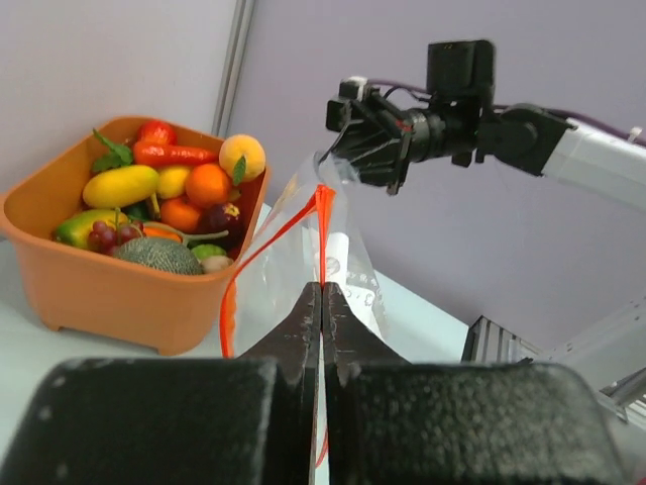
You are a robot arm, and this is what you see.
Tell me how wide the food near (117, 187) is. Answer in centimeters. 5.7 centimeters
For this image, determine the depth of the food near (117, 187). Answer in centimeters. 58.5 centimeters
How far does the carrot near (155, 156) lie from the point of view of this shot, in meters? 0.627 meters
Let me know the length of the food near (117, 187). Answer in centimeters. 11.1 centimeters
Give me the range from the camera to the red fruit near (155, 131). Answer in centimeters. 66.8 centimeters
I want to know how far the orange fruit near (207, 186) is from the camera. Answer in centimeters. 65.4 centimeters
